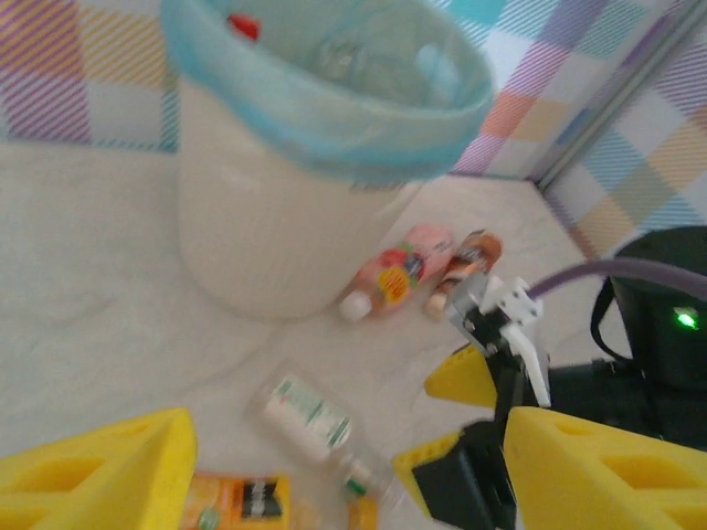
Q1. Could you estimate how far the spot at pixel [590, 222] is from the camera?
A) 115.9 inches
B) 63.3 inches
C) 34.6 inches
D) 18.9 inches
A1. C

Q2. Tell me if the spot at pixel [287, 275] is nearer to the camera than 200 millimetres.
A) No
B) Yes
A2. A

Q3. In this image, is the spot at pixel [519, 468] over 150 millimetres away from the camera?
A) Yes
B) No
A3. B

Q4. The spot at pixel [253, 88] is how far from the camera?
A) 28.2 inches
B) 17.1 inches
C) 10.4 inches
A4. C

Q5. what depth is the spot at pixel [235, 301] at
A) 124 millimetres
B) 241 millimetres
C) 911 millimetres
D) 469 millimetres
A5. D

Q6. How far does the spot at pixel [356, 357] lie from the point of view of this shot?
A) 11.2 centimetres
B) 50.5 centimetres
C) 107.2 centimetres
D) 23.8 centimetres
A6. B

